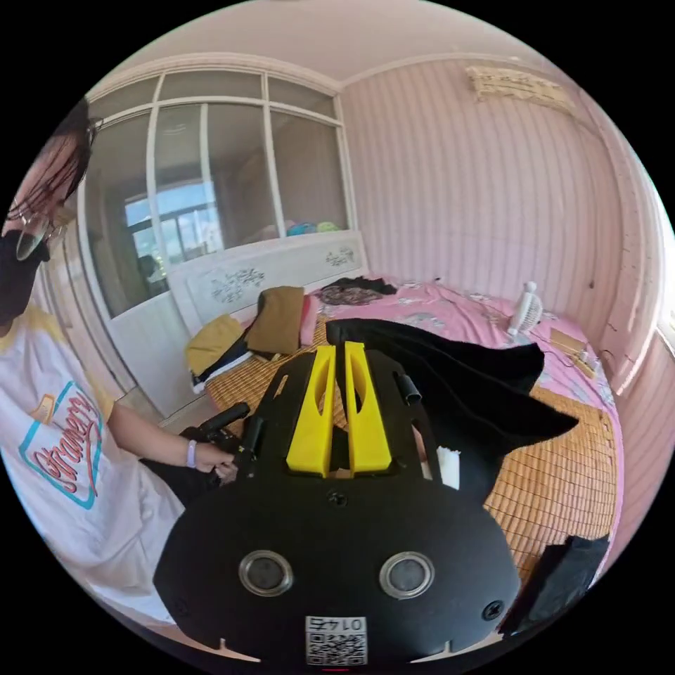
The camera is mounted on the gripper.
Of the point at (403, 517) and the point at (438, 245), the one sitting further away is the point at (438, 245).
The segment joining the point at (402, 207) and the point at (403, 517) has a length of 2.06 metres.
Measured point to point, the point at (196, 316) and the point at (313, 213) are 1.43 metres apart.
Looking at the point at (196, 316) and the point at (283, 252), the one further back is the point at (283, 252).
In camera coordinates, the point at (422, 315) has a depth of 1.16 metres.
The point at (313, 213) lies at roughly 1.68 metres from the camera.
